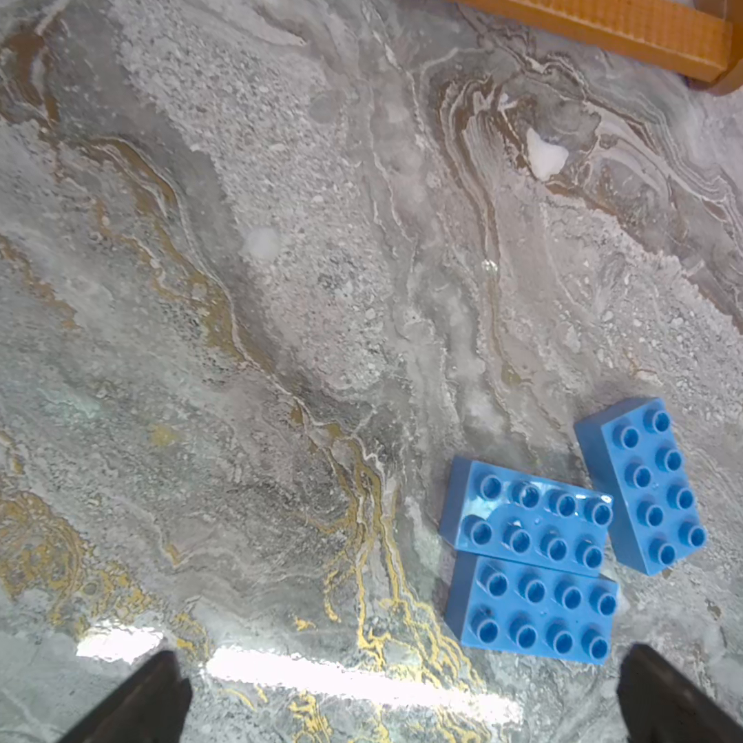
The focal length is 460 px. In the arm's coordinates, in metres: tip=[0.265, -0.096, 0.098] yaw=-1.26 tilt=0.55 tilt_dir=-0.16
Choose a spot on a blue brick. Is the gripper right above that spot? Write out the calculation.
Blue brick: at (627, 443)
Spot straight below the gripper: (345, 548)
Offset right in the image ≈ 0.111 m
Offset up in the image ≈ 0.038 m
Image right, in the arm's axes = (cos(yaw), sin(yaw)) = (cos(-1.26), sin(-1.26)) = (0.306, -0.952)
Image up, in the arm's axes = (-sin(yaw), cos(yaw)) = (0.952, 0.306)
Move = offset right × image right + offset up × image up = 0.111 × (0.306, -0.952) + 0.038 × (0.952, 0.306) = (0.070, -0.094) m
Goal = tip + move = (0.265, -0.096) + (0.070, -0.094) = (0.335, -0.190) m
Length of the move = √(0.070² + (-0.094)²) = 0.117 m
Lined up (within 0.02 m)? 0.117 ≥ 0.02, so no
